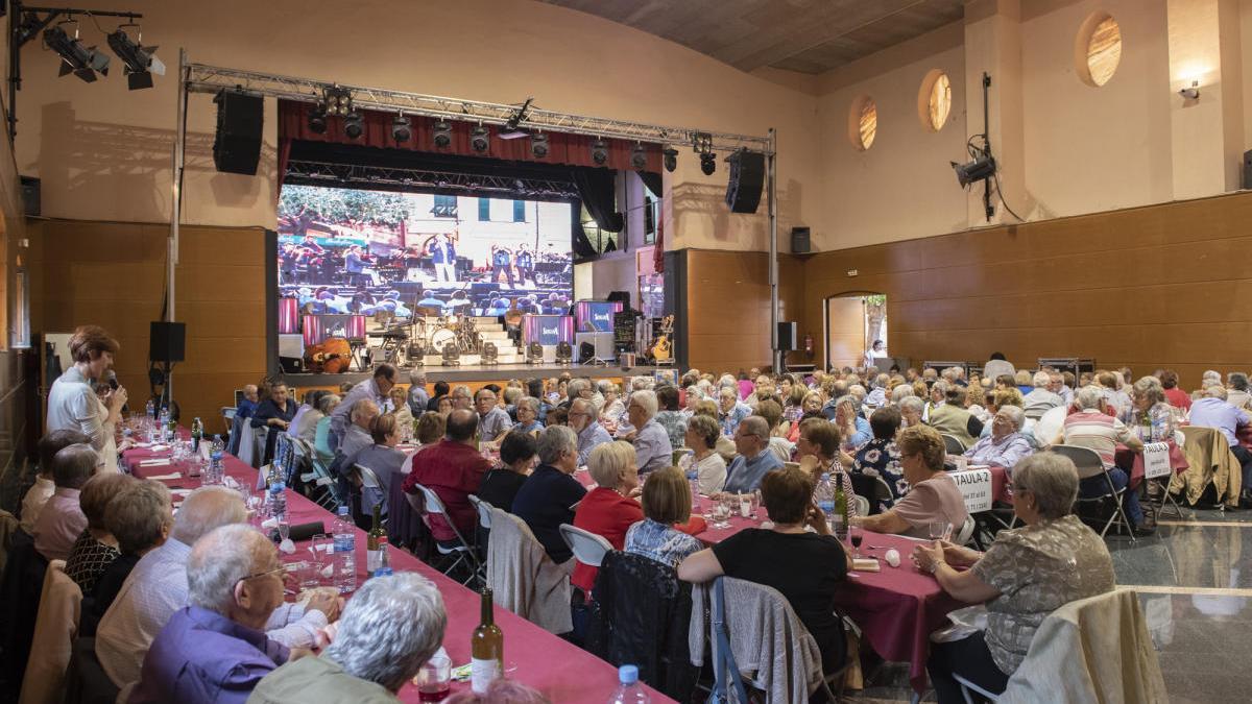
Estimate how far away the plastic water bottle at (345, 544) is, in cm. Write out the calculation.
Opposite edges: (343, 506), (345, 593)
True span: about 32.6 cm
Span in pixels = sqrt((345 - 343)^2 + (593 - 506)^2) = 87 px
Focal length: about 810 px
Distance = focal length * true span / span in pixels = 810 * 32.6 / 87 = 303.5 cm
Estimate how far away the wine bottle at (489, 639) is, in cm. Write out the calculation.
Opposite edges: (486, 587), (486, 692)
True span: about 26.5 cm
Span in pixels = 692 - 587 = 105 px
Distance = focal length * true span / span in pixels = 810 * 26.5 / 105 = 204.4 cm
